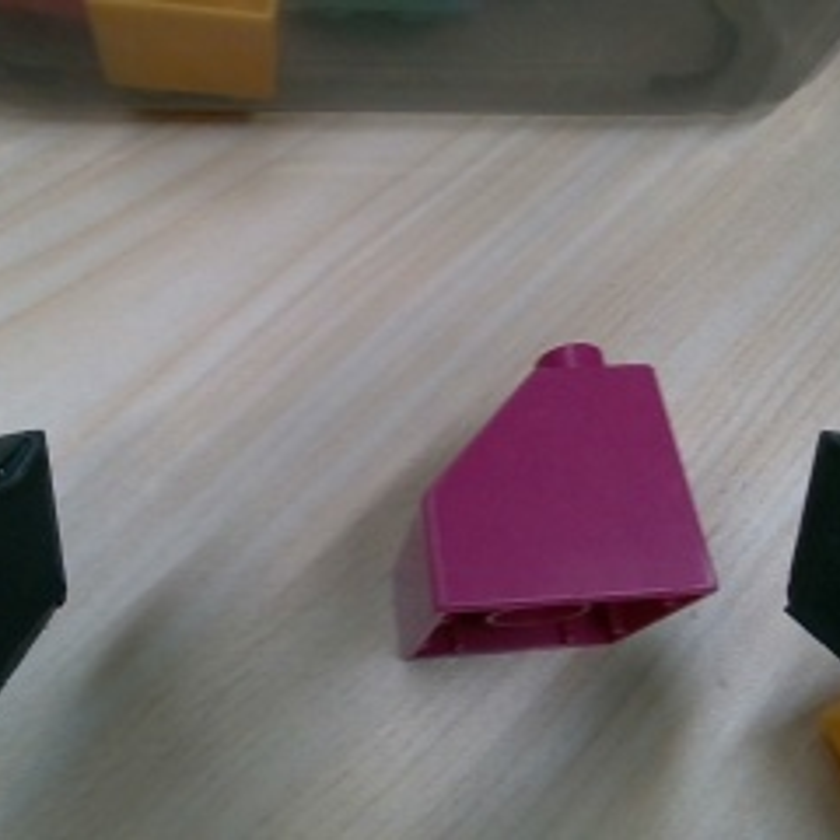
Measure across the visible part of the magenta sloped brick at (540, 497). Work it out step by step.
Physical span ≈ 3.2 cm
Edge pixels: (423, 507), (692, 486)
Apparent span = √((692 - 423)² + (507 - 486)²) = 270 px
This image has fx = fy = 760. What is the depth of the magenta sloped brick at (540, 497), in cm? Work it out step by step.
Depth = focal length · physical span / apparent span = 760 · 3.2 / 270 = 9.0 cm
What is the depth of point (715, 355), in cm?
13.6
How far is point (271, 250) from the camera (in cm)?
14.0
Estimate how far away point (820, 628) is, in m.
0.087
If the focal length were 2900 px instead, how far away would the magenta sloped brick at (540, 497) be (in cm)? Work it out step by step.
Depth = focal length · physical span / apparent span = 2900 · 3.2 / 270 = 34.4 cm
